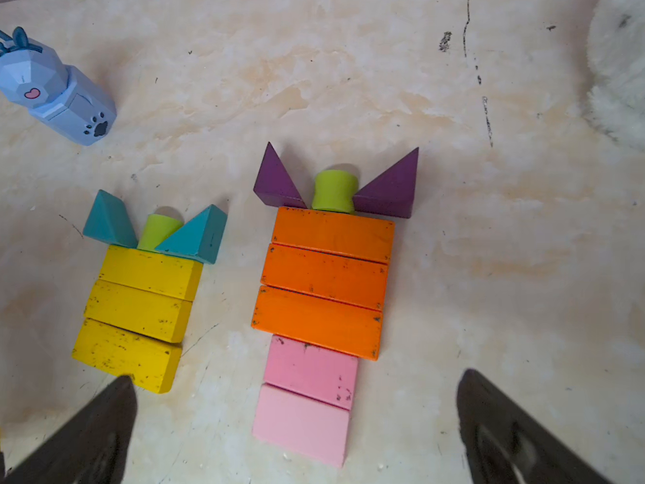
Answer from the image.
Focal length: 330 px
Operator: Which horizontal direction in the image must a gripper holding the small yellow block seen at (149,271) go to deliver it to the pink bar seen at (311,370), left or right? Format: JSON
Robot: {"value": "right"}
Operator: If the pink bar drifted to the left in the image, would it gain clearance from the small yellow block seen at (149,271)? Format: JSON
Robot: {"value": "no"}
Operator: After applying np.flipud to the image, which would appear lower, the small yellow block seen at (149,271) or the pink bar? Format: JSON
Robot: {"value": "the small yellow block"}
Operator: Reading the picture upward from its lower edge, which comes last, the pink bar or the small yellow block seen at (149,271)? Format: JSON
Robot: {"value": "the small yellow block"}
